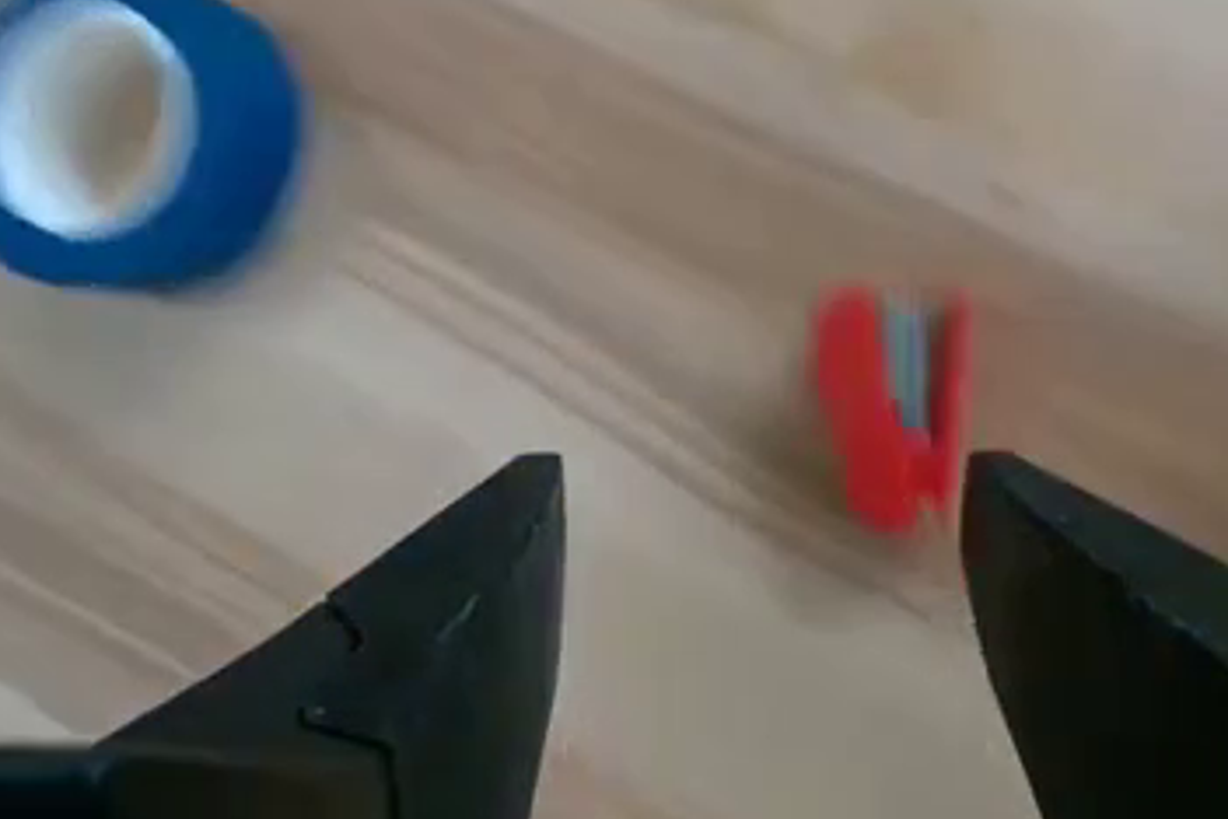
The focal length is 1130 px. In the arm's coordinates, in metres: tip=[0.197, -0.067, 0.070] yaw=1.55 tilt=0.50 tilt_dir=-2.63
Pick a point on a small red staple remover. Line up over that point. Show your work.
Small red staple remover: pixel (886, 337)
Where the gripper would land: (866, 443)
Offset right in the picture ≈ 0.004 m
Offset up in the picture ≈ 0.018 m
Picture right, in the arm's axes = (cos(yaw), sin(yaw)) = (cos(1.55), sin(1.55)) = (0.021, 1.000)
Picture up, in the arm's axes = (-sin(yaw), cos(yaw)) = (-1.000, 0.021)
Move = offset right * picture right + offset up * picture up = 0.004 * (0.021, 1.000) + 0.018 * (-1.000, 0.021) = (-0.018, 0.004) m
New position = tip + move = (0.197, -0.067) + (-0.018, 0.004) = (0.179, -0.063) m
Distance to move = sqrt((-0.018)^2 + 0.004^2) = 0.018 m
Lined up already (within 0.02 m)? 0.018 < 0.02, so yes
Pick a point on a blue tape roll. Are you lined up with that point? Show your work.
Blue tape roll: pixel (127, 127)
Where the gripper would land: (866, 443)
Offset right in the picture ≈ -0.148 m
Offset up in the picture ≈ 0.061 m
Picture right, in the arm's axes = (cos(yaw), sin(yaw)) = (cos(1.55), sin(1.55)) = (0.021, 1.000)
Picture up, in the arm's axes = (-sin(yaw), cos(yaw)) = (-1.000, 0.021)
Move = offset right * picture right + offset up * picture up = -0.148 * (0.021, 1.000) + 0.061 * (-1.000, 0.021) = (-0.064, -0.147) m
New position = tip + move = (0.197, -0.067) + (-0.064, -0.147) = (0.133, -0.214) m
Distance to move = sqrt((-0.064)^2 + (-0.147)^2) = 0.160 m
Lined up (within 0.02 m)? 0.160 >= 0.02, so no
